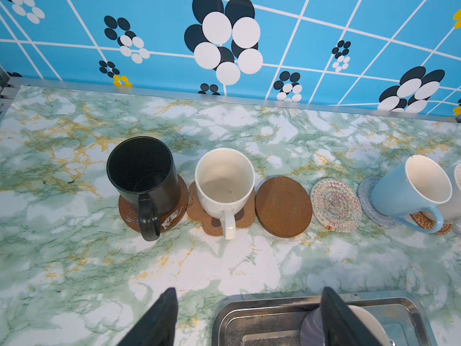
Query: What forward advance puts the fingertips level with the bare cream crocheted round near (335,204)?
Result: 289 millimeters more.
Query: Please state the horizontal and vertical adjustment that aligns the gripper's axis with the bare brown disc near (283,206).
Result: In the gripper's own frame, pointing the fingers straight at the bare brown disc near (283,206) calls for a shift of 71 millimeters right and 134 millimeters down.
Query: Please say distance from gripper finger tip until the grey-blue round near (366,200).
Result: 420 millimeters in a straight line.
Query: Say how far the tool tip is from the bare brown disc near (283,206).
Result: The bare brown disc near (283,206) is 309 millimeters away.
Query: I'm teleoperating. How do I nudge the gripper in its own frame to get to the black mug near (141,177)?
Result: The hand-frame displacement from the fingertips to the black mug near (141,177) is 173 millimeters left, 71 millimeters down and 256 millimeters forward.
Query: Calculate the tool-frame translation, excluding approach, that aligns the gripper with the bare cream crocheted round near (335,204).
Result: The alignment correction needed for the bare cream crocheted round near (335,204) in the end effector's frame is 179 millimeters right and 145 millimeters down.
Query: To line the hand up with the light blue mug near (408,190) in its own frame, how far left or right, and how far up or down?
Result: To center the light blue mug near (408,190) on the tool axis, the gripper moves 262 millimeters right and 83 millimeters down.
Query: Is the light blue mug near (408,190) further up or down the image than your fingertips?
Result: The light blue mug near (408,190) is further up in the image.
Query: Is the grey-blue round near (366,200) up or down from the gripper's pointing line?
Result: For pointing at the grey-blue round near (366,200), the required vertical shift in the gripper's own frame is down.
